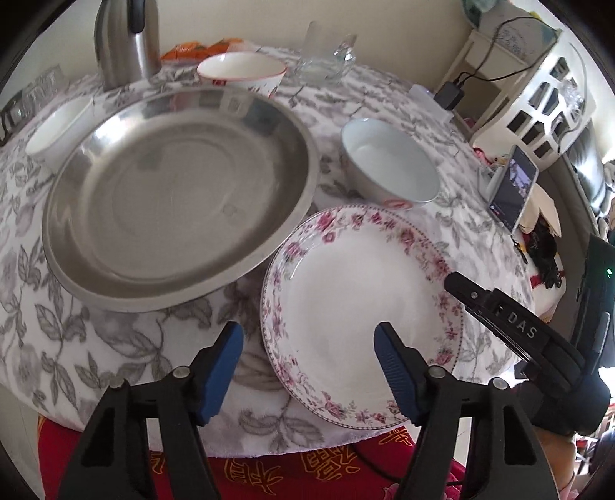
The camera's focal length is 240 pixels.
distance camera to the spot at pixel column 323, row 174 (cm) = 23.5
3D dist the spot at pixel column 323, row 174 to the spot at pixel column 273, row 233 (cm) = 13.5
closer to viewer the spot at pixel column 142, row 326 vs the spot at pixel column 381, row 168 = spot at pixel column 142, row 326
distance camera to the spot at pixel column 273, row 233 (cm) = 13.0
